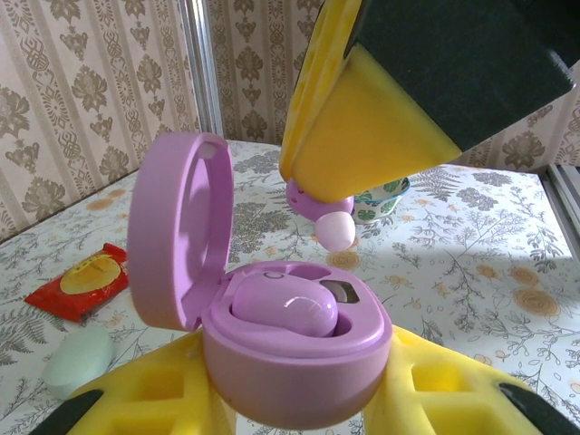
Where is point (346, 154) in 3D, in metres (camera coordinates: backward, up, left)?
(-0.087, 0.016, -0.013)

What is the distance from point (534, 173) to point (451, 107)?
720mm

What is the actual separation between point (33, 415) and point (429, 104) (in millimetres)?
351

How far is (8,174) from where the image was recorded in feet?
1.610

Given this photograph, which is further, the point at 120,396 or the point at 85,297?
the point at 85,297

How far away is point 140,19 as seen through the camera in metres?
0.651

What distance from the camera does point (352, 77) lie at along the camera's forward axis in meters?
0.075

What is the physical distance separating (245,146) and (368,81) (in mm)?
728

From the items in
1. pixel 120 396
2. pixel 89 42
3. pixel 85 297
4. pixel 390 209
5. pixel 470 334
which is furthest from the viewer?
pixel 89 42

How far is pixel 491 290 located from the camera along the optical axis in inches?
14.63

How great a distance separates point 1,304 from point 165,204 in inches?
17.22

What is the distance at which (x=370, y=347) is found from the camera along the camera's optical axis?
0.071 meters

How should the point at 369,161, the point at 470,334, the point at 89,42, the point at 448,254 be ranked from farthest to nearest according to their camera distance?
1. the point at 89,42
2. the point at 448,254
3. the point at 470,334
4. the point at 369,161

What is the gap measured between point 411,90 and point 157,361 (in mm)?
80

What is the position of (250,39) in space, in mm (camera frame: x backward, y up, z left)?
(-748, 381, 91)

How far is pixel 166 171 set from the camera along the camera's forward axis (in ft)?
0.228

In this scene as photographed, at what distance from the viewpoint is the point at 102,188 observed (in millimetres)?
636

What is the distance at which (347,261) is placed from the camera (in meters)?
0.424

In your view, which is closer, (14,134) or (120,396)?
(120,396)

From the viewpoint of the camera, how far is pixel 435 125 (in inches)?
3.11

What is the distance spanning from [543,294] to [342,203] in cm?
37.3

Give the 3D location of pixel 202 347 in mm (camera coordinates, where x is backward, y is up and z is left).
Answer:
(-79, -29, 20)

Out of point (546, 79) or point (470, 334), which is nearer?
point (546, 79)
